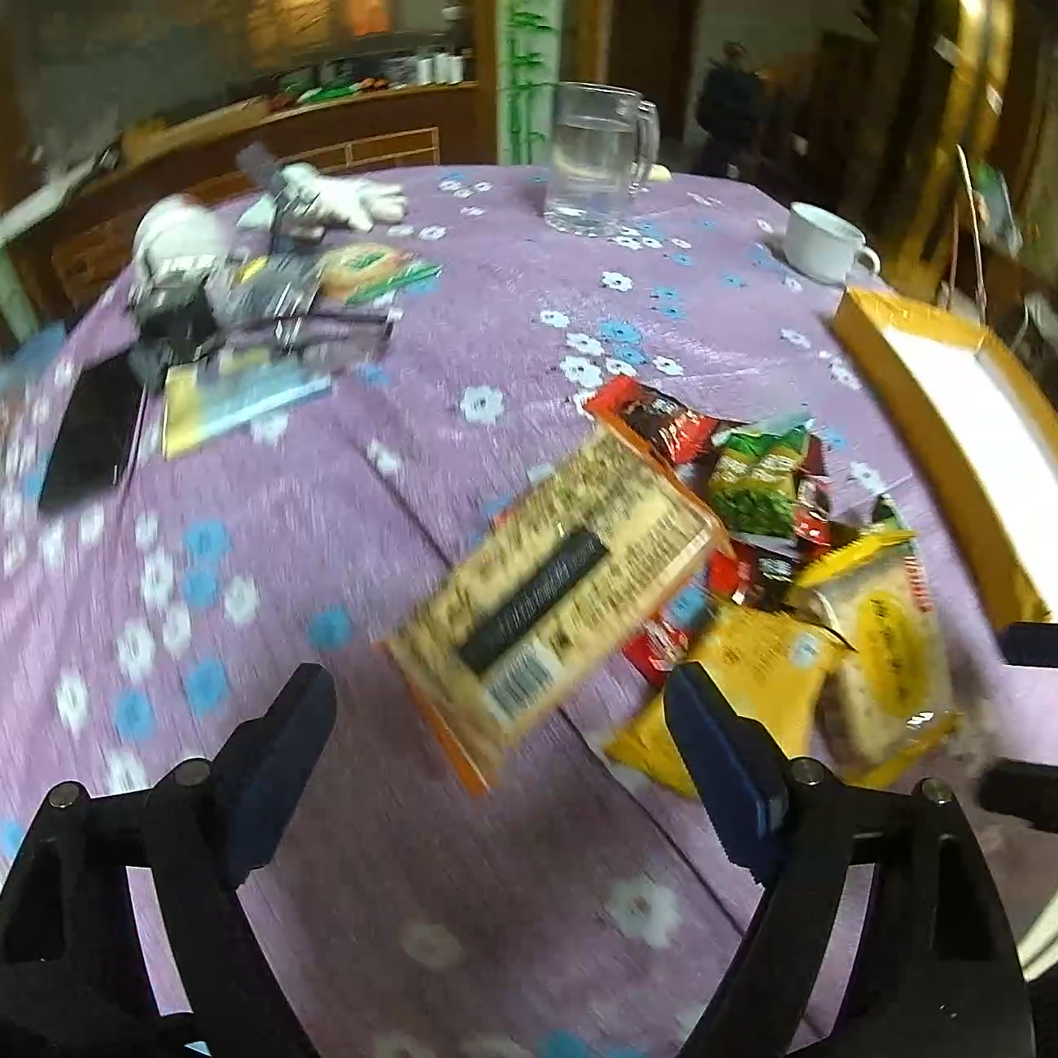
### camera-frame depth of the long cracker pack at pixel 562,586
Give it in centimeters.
15.8cm

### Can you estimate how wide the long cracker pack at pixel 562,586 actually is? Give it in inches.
2.2in

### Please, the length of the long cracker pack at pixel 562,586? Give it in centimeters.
11.7cm

